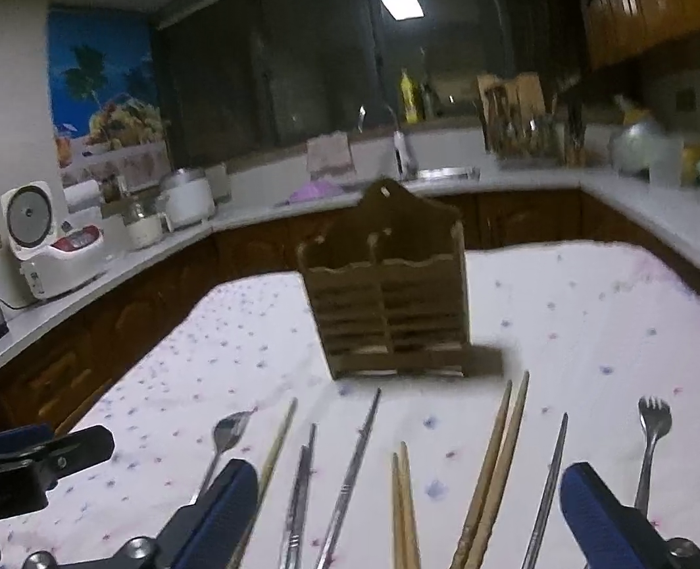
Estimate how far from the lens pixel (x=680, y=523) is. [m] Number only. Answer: 0.15
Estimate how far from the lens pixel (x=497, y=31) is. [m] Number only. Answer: 1.64
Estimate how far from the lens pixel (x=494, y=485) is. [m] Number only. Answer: 0.23
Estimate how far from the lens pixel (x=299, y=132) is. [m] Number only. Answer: 2.11
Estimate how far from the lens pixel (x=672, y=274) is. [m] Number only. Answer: 0.46
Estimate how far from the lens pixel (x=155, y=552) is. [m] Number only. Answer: 0.06
